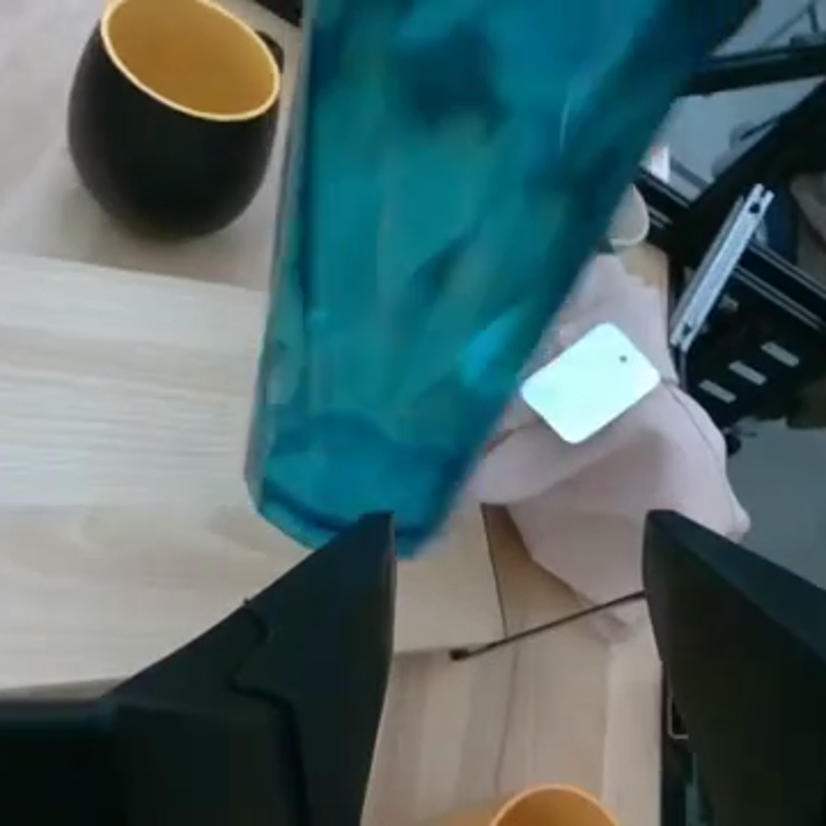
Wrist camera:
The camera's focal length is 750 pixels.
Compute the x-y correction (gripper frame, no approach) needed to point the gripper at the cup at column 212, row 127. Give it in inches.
5.1 in left, 2.6 in up
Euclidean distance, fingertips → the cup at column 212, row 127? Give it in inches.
12.8 in
